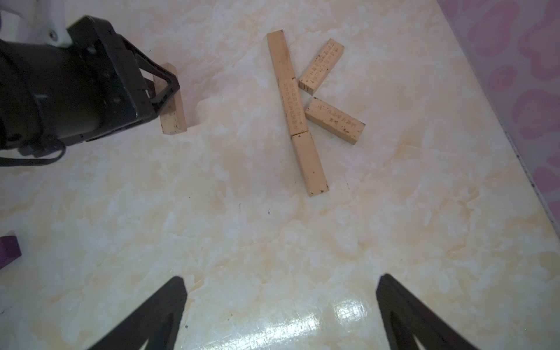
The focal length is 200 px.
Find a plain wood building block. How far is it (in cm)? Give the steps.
Location: (304, 145)
Edges: (300, 133), (319, 194)
Apparent span = √((319 - 300)² + (194 - 133)²) = 64 px
True span ≈ 7.5 cm
Depth = focal length · true span / apparent span = 200 · 7.5 / 64 = 23.4 cm
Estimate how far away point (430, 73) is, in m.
0.27
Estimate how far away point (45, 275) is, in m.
0.25
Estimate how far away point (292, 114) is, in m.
0.26
